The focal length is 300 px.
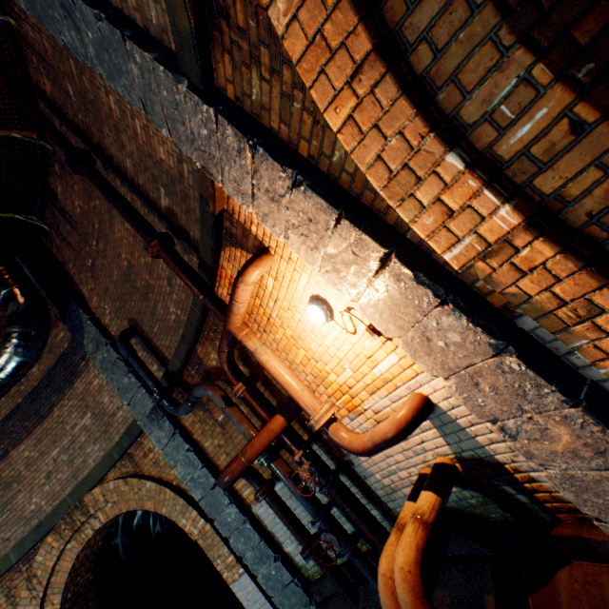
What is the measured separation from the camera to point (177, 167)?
11.4 feet

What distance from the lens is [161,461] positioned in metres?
6.04

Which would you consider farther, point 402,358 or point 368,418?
point 368,418

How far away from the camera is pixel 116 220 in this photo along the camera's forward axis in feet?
17.5

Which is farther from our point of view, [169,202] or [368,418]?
[169,202]

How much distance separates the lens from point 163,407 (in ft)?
19.0

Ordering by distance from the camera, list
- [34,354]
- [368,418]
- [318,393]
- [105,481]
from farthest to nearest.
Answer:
1. [105,481]
2. [34,354]
3. [318,393]
4. [368,418]

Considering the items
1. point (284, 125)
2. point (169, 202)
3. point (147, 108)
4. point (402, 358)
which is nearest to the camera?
point (284, 125)

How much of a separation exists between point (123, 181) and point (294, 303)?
3.55 meters

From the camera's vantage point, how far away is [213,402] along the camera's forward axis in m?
5.30

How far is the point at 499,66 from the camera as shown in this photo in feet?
3.35

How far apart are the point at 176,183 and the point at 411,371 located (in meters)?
3.36

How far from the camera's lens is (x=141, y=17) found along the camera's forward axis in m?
2.37

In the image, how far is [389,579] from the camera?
234 cm

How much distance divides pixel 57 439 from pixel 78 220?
4.79m

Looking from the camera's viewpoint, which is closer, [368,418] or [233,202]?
[233,202]

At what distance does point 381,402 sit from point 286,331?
1.31m

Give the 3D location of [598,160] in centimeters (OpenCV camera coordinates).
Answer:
(96, -47, 100)

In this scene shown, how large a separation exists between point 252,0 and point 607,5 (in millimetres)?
1479

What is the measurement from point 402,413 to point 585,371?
1.33 m

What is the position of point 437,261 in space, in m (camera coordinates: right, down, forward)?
(0.76, -0.25, 1.75)

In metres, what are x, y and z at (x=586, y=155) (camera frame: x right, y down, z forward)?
(0.93, -0.49, 1.01)

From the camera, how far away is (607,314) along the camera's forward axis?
1.16 metres
